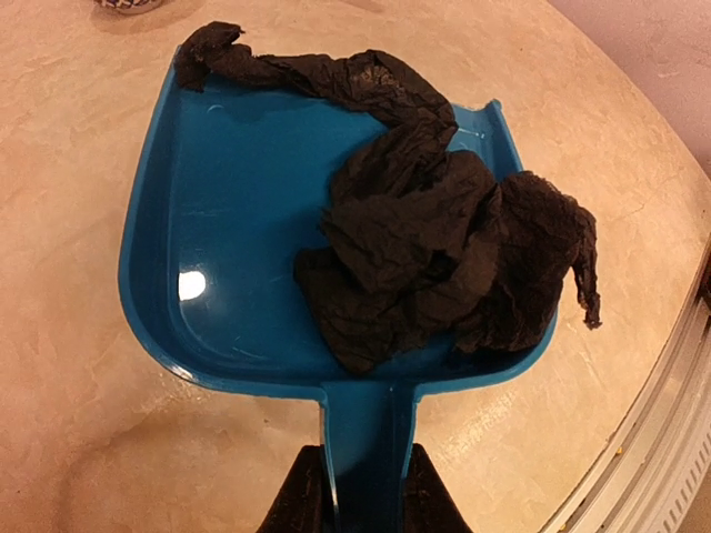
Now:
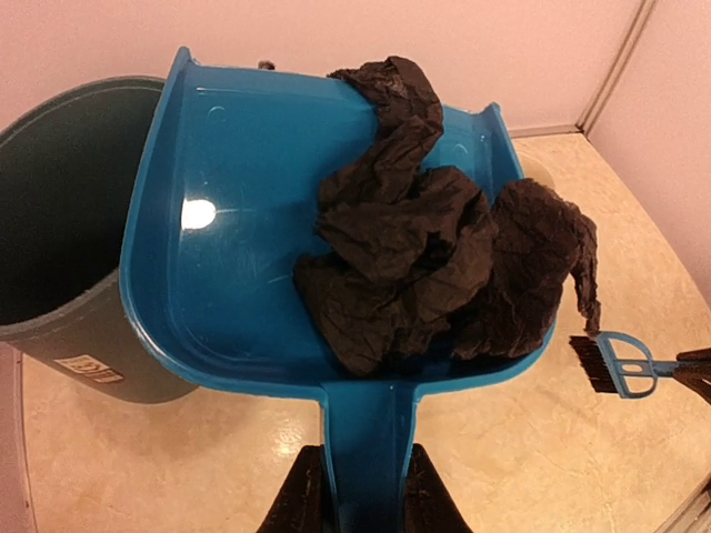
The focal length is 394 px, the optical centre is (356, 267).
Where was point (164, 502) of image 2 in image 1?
out of view
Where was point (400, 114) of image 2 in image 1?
moved
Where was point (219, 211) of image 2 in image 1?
moved
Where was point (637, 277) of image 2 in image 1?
[517, 23]
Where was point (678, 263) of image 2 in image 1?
[572, 26]
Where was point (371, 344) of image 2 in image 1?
moved
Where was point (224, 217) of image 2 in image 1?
moved
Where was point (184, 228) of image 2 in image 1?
moved
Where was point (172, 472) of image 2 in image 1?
out of view
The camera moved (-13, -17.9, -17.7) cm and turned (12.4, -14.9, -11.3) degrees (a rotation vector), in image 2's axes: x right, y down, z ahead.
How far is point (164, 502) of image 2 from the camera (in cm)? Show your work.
Same point in image 1: out of view, so can't triangulate
Depth ≈ 33.6 cm
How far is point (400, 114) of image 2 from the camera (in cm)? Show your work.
Same point in image 1: it moved, so can't triangulate
Depth ≈ 12.2 cm
